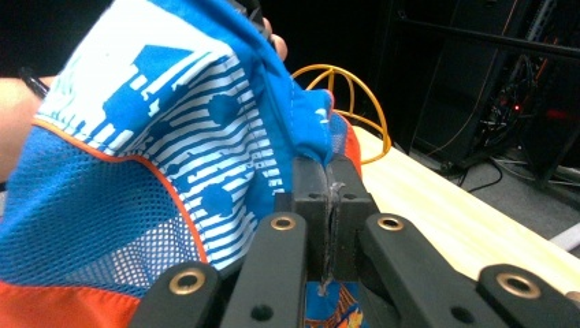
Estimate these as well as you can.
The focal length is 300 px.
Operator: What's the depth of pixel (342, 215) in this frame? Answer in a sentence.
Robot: Pixel (342, 215) is at a depth of 8.1 cm.
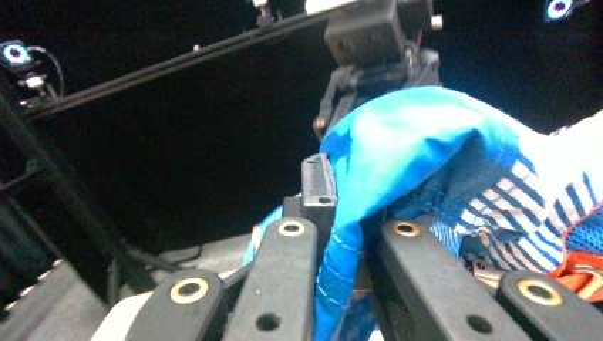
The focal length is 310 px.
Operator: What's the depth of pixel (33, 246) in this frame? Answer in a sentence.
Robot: Pixel (33, 246) is at a depth of 203.6 cm.
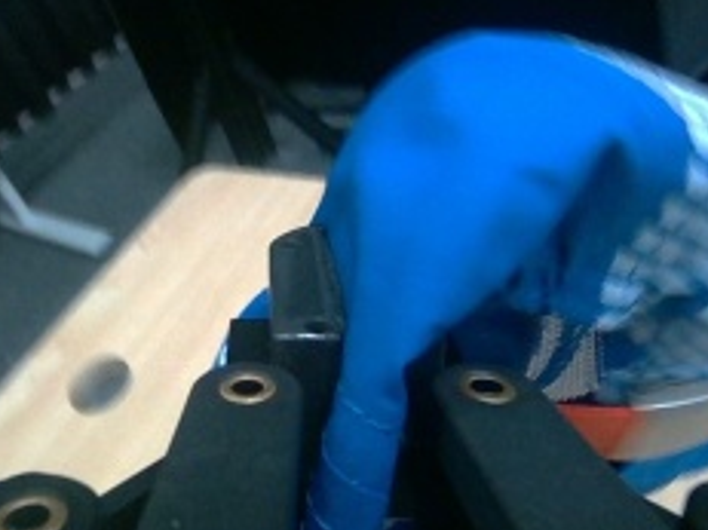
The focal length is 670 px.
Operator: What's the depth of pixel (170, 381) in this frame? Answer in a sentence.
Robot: Pixel (170, 381) is at a depth of 46.5 cm.
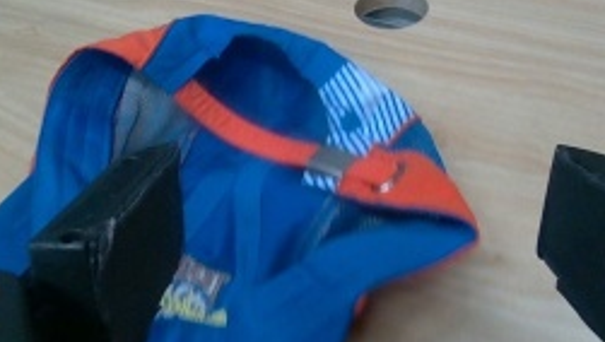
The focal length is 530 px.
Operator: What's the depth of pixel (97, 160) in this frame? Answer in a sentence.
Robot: Pixel (97, 160) is at a depth of 25.0 cm.
